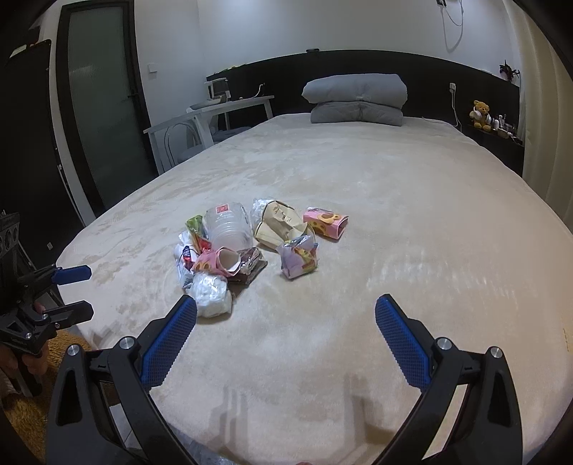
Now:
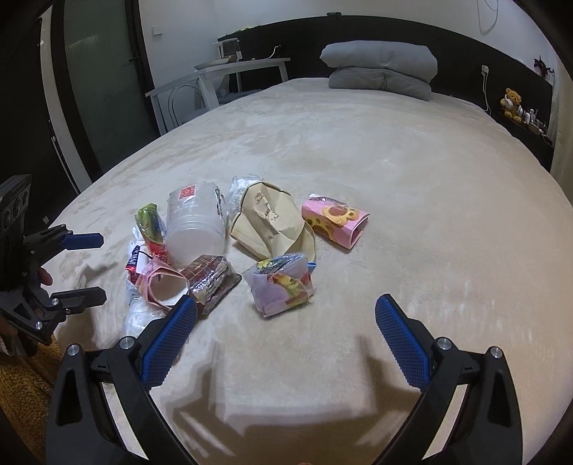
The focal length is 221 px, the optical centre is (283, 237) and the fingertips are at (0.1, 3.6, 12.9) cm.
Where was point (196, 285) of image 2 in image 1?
[241, 264]
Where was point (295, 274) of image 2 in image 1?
[307, 248]
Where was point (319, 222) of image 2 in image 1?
[316, 224]
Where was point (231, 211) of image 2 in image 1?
[255, 222]
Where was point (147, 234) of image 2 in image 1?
[199, 235]
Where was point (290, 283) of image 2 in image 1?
[304, 253]
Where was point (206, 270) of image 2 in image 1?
[245, 256]
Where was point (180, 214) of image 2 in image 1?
[221, 222]
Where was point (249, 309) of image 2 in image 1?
[277, 276]
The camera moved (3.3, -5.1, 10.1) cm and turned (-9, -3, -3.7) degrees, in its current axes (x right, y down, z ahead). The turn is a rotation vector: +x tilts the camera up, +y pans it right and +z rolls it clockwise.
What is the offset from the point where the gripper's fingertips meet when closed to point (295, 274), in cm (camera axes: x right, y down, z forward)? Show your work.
Same point in image 1: (307, 248)
Lens distortion: small
Corrected for the turn = (307, 248) rotated by (9, 3, 3.7) degrees = (319, 215)
Disparity in y = 215 − 274 = -59 px
Pixels from centre = 215 − 237 = -22 px
Depth = (focal length × move down − pixels from centre × move ahead) / disparity = (221 × (-5.1) − (-22) × 10.1) / (-59) = (-1127.1 − (-222.2)) / (-59) = -904.9 / (-59) = 15.3 cm
Right of the camera = (x − centre x) × depth / focal length = (295 − 283) × 15.3 / 221 = 0.8 cm
Down from the camera = (y − centre y) × depth / focal length = (274 − 237) × 15.3 / 221 = 2.6 cm
From the fingertips = (right, down, depth) − fingertips = (0.8, 2.6, 15.3) − (0.1, 3.6, 12.9) = (0.7, -1.0, 2.4) cm
If I closed now, would that point be between the fingertips? no
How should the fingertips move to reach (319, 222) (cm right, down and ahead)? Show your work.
Same point in image 1: (316, 224)
Lens distortion: small
Corrected for the turn = (316, 224) rotated by (9, 3, 3.7) degrees = (331, 191)
Disparity in y = 191 − 222 = -31 px
Pixels from centre = 191 − 237 = -46 px
Depth = (focal length × move down − pixels from centre × move ahead) / disparity = (221 × (-5.1) − (-46) × 10.1) / (-31) = (-1127.1 − (-464.6)) / (-31) = -662.5 / (-31) = 21.4 cm
Right of the camera = (x − centre x) × depth / focal length = (319 − 283) × 21.4 / 221 = 3.5 cm
Down from the camera = (y − centre y) × depth / focal length = (222 − 237) × 21.4 / 221 = -1.5 cm
From the fingertips = (right, down, depth) − fingertips = (3.5, -1.5, 21.4) − (0.1, 3.6, 12.9) = (3.4, -5.1, 8.5) cm
If I closed now, would that point be between the fingertips? no
